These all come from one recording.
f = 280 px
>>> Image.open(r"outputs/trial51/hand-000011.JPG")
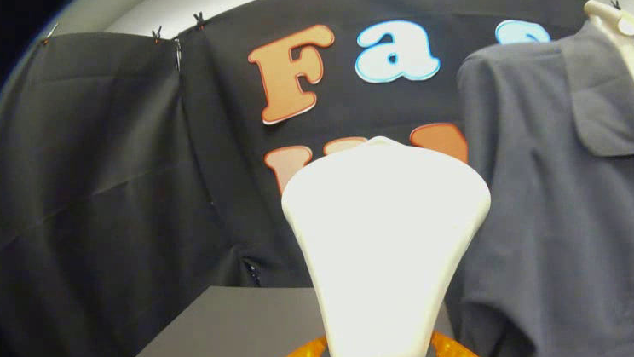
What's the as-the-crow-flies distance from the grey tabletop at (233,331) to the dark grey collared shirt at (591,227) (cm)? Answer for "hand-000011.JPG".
56.9 cm

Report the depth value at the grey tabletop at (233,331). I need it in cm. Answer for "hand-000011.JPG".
42.6 cm

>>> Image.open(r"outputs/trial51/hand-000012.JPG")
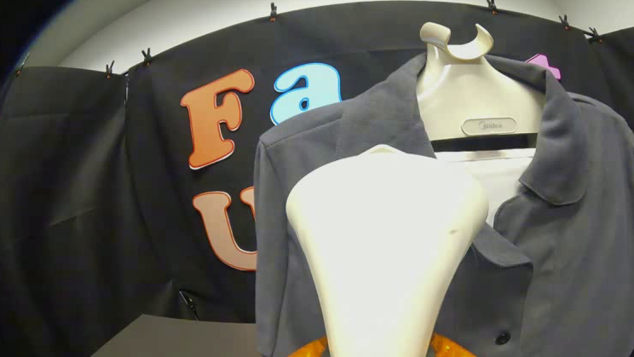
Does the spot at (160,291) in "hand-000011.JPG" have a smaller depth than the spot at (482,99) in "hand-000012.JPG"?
No

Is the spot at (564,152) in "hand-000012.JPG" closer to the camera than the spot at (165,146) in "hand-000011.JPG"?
Yes

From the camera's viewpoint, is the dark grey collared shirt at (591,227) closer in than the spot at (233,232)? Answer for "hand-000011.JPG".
Yes

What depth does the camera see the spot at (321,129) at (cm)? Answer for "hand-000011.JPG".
86.4 cm

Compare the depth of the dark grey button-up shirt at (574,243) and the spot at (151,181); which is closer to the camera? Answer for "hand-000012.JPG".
The dark grey button-up shirt at (574,243)

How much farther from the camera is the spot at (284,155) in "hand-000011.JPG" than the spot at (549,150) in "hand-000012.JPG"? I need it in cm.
75.7 cm

